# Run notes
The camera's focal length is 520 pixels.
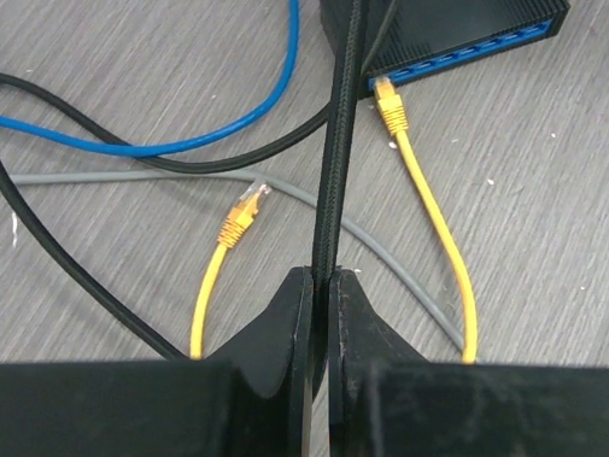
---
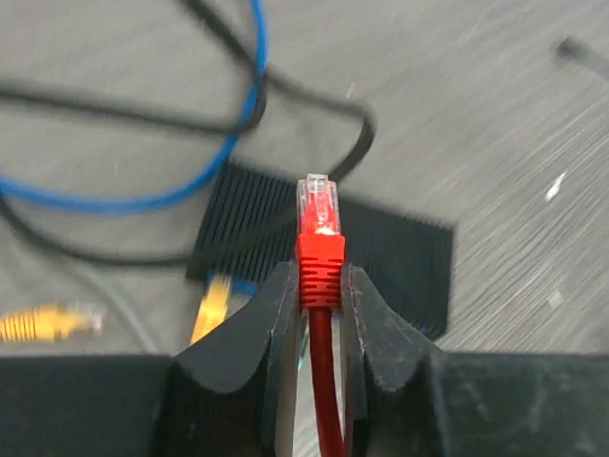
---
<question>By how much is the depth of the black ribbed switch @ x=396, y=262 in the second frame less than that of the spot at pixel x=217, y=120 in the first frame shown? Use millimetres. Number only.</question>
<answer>54</answer>
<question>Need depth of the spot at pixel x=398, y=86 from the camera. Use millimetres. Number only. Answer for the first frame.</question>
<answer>326</answer>
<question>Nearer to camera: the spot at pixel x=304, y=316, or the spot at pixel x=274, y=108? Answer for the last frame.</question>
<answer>spot at pixel x=304, y=316</answer>
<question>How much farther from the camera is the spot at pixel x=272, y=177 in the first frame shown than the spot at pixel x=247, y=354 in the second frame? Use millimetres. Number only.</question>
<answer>230</answer>
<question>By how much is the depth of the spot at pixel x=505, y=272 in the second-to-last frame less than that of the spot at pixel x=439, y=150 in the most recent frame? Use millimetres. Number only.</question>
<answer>64</answer>
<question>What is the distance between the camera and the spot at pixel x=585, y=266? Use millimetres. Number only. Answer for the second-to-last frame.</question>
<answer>286</answer>
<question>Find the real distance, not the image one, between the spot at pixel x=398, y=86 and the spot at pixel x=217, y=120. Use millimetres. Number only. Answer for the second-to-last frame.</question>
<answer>117</answer>
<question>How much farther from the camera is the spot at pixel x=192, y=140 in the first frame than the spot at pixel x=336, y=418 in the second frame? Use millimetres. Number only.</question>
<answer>189</answer>
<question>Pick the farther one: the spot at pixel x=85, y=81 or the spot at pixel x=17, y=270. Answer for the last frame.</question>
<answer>spot at pixel x=85, y=81</answer>
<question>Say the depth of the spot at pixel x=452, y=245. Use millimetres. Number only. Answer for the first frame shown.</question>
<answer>283</answer>
